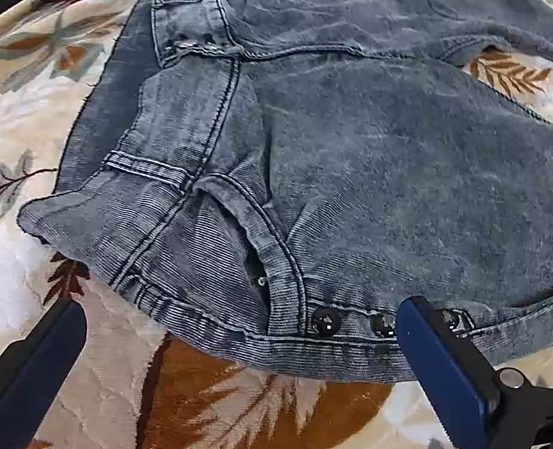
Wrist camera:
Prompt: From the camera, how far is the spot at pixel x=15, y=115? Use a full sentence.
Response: Seen from the camera, the spot at pixel x=15, y=115 lies at a depth of 24.6 cm.

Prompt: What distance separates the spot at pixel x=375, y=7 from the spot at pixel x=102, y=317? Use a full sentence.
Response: Between the spot at pixel x=375, y=7 and the spot at pixel x=102, y=317, the distance is 35.0 cm.

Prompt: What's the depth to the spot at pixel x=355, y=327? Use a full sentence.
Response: Measured from the camera, the spot at pixel x=355, y=327 is 16.1 cm away.

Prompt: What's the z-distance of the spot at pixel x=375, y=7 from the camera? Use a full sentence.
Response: The distance between the camera and the spot at pixel x=375, y=7 comes out to 30.7 cm.

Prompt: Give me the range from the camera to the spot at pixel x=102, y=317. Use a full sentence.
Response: By my estimate, the spot at pixel x=102, y=317 is 17.5 cm from the camera.

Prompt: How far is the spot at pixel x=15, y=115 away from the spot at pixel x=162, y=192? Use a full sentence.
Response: The direct distance between the spot at pixel x=15, y=115 and the spot at pixel x=162, y=192 works out to 18.8 cm.

